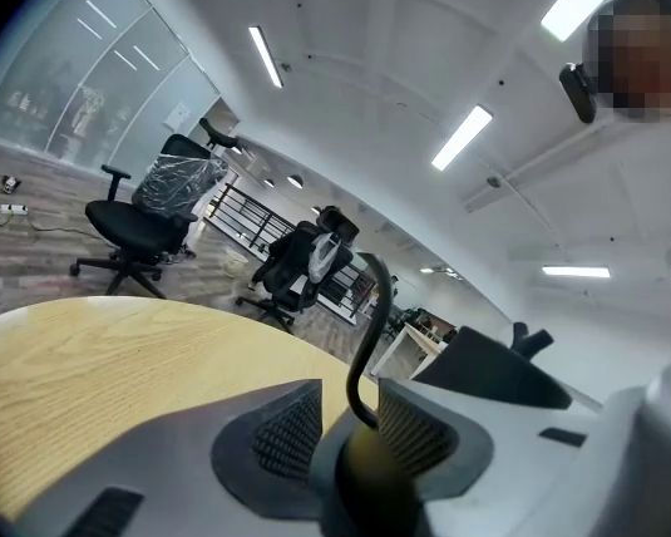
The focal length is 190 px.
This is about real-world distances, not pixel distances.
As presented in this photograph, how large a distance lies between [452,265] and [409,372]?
2297mm

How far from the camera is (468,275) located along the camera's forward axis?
345.2 cm

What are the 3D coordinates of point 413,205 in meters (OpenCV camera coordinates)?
(1.557, -1.313, 3.585)

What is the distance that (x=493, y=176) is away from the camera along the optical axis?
2401 millimetres

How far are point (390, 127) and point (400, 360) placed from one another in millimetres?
4545

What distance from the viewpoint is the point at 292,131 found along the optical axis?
3772mm

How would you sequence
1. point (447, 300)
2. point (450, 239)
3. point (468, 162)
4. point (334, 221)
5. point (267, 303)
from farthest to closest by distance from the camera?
point (447, 300) → point (450, 239) → point (468, 162) → point (267, 303) → point (334, 221)

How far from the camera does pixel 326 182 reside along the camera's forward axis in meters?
3.86

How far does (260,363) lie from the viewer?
223 millimetres

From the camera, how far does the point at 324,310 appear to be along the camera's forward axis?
131.23 inches

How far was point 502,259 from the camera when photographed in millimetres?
3398

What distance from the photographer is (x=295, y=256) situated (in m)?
1.51

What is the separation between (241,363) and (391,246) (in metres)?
5.69

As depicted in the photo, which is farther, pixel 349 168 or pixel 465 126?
pixel 349 168

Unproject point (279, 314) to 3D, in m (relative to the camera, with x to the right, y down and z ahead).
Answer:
(-0.548, 0.436, 1.761)

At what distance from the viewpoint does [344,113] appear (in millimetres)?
3508

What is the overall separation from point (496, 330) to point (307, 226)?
205.53 inches

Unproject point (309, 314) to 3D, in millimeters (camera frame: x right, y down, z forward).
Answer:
(-389, 664, 2691)

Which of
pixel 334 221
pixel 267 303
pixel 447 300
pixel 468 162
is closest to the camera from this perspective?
pixel 334 221

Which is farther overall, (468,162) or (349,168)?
(349,168)

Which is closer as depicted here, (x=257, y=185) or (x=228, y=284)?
(x=228, y=284)

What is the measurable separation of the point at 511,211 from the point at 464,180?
3.420 ft

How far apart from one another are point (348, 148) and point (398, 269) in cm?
358.8
